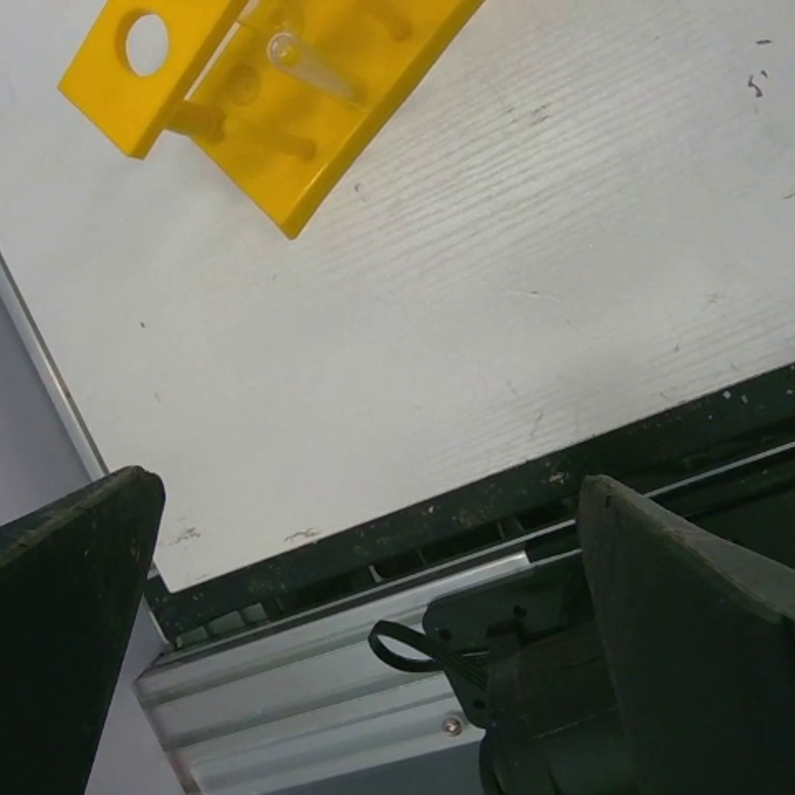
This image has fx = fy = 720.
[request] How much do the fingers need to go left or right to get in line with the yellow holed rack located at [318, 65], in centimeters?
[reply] I'd say 2.2 centimeters to the left.
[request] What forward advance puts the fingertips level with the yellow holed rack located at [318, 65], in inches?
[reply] 6.8 inches from the fingertips.
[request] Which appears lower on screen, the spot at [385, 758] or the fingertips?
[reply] The spot at [385, 758] is lower in the photo.
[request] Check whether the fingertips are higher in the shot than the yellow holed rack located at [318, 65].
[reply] No.
